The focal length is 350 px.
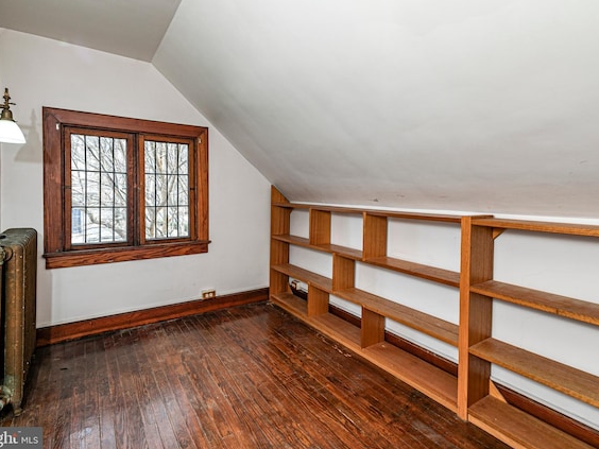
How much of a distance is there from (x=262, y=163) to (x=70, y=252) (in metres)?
1.94

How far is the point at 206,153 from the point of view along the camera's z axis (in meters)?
3.72

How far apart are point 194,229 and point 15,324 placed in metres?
1.84

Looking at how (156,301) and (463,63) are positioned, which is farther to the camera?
(156,301)

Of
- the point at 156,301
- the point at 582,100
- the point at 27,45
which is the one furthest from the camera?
the point at 156,301

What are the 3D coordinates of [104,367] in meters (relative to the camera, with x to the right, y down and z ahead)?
(-1.45, 1.07, 2.66)

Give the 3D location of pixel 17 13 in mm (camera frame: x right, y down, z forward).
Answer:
(-1996, -1498, 2539)

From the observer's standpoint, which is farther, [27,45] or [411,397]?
[27,45]

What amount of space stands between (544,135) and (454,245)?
3.63 feet

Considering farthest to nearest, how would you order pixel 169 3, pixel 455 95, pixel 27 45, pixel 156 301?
1. pixel 156 301
2. pixel 27 45
3. pixel 169 3
4. pixel 455 95

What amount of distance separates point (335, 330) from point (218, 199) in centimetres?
186

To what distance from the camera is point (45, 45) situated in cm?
293

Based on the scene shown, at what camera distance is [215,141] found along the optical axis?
3.78 m

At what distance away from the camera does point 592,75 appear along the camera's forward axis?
116 centimetres

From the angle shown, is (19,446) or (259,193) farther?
(259,193)

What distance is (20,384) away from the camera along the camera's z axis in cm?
210

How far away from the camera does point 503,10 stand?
114 cm

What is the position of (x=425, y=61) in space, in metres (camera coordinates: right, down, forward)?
(0.54, -0.70, 1.49)

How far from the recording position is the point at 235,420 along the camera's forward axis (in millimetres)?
2064

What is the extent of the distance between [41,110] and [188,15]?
1.56 metres

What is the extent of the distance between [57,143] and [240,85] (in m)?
1.69

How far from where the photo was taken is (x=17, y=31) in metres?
2.81

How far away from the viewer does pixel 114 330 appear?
10.9ft
